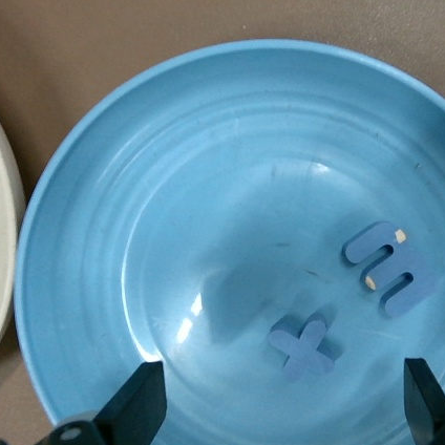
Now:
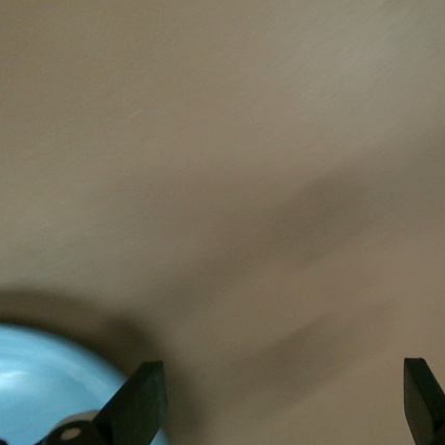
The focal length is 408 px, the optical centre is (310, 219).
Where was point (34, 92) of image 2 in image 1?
out of view
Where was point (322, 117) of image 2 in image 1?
out of view
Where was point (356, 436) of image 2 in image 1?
out of view
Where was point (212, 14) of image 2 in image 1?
out of view
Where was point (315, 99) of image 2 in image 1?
out of view
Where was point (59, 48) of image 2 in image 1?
out of view
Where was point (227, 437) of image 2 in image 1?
out of view
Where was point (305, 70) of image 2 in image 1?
out of view
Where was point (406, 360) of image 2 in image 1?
on the gripper
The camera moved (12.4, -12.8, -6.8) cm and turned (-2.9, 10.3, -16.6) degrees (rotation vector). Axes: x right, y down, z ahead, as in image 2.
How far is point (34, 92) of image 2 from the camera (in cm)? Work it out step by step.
In image 1: out of view, so can't triangulate
Depth ≈ 20.5 cm
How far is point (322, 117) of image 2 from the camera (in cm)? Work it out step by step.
In image 1: out of view, so can't triangulate
Depth ≈ 21.9 cm
